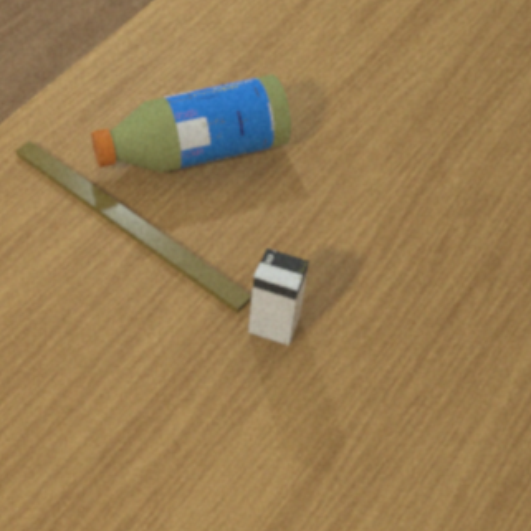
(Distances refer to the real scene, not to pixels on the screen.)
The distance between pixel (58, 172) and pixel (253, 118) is 7 inches.
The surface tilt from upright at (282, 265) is 90°.
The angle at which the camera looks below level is 52°.
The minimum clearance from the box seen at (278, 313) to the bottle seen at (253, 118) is 5 inches.
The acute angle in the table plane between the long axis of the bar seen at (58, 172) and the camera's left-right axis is 39°.
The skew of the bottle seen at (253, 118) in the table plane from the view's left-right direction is 20°.
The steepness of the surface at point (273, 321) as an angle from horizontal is 90°.
